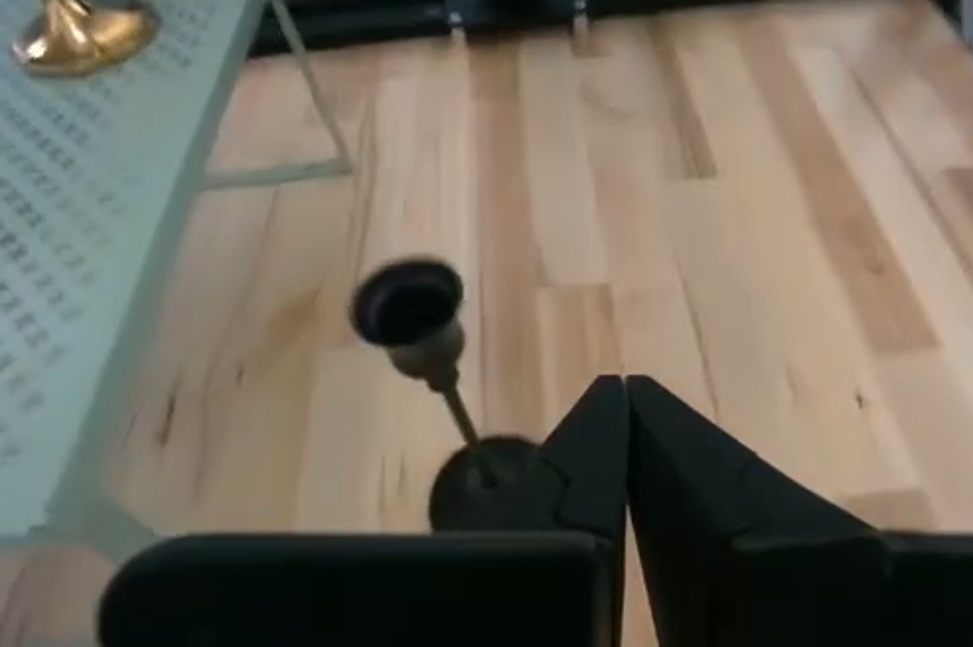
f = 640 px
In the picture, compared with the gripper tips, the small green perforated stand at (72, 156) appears higher.
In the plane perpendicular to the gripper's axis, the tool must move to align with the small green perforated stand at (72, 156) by 22.0 cm to the left and 2.1 cm up.
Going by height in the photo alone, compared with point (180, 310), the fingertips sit lower.
